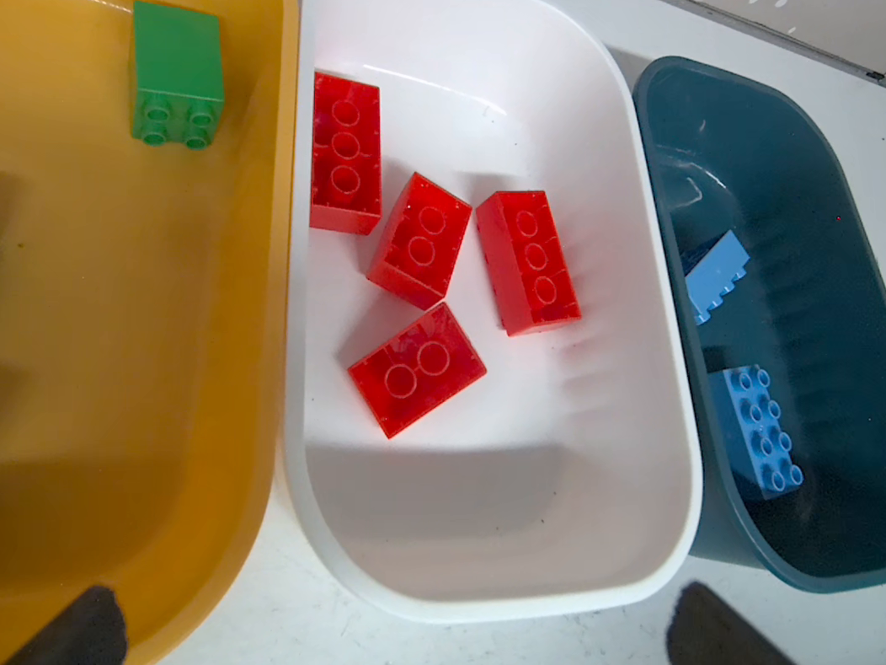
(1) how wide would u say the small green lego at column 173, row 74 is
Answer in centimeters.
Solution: About 3.3cm
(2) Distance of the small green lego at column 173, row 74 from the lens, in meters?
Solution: About 0.215m
